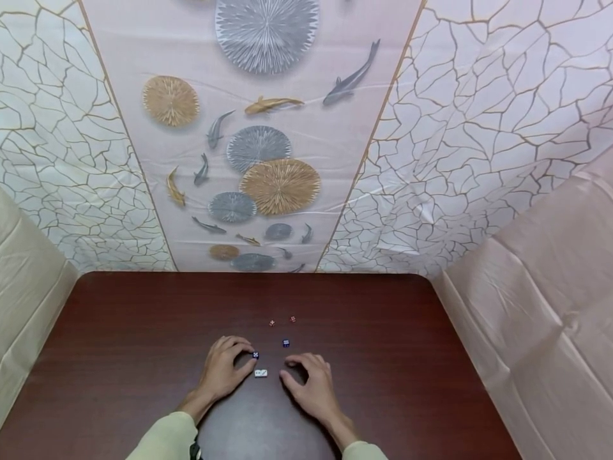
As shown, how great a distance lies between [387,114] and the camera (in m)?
0.492

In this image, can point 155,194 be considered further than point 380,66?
Yes

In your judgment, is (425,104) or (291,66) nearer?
(291,66)

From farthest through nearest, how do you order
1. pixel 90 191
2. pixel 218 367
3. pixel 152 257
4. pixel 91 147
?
pixel 152 257, pixel 218 367, pixel 90 191, pixel 91 147

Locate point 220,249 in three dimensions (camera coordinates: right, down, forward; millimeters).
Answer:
(-214, 53, 746)

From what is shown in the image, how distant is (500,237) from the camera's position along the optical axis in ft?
2.228

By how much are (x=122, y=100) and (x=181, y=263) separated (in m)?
0.507

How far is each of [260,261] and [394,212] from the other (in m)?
0.360

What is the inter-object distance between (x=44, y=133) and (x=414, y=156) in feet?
2.029

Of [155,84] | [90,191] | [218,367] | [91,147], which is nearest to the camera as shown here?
[155,84]

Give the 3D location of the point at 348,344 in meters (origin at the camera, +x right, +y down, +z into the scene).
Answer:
(0.097, 0.301, 0.757)

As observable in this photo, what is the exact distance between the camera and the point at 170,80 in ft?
1.308

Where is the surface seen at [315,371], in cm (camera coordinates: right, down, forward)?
(1.6, 31.2, 62.2)

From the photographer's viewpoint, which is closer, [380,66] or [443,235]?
[380,66]

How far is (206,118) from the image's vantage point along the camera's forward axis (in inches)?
17.75

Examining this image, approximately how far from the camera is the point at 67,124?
17.27 inches

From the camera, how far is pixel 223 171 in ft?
1.760

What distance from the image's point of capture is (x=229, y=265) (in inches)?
32.40

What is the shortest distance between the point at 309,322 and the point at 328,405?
0.232 metres

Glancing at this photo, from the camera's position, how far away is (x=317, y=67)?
1.371 feet

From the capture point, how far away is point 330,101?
0.457m

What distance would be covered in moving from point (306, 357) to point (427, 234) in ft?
1.287

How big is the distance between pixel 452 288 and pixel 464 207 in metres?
0.307
